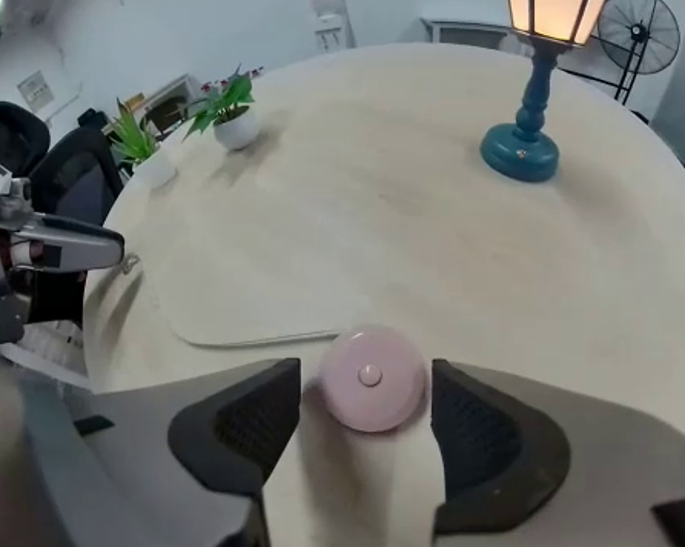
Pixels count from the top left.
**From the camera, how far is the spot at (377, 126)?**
0.237 m

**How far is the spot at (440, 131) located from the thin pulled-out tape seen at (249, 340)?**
0.262 m

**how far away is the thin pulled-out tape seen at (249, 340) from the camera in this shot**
0.144 m

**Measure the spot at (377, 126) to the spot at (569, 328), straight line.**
0.264 m

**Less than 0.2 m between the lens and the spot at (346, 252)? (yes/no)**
yes

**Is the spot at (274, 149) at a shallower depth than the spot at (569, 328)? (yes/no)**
no

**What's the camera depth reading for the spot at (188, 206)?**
0.239 m

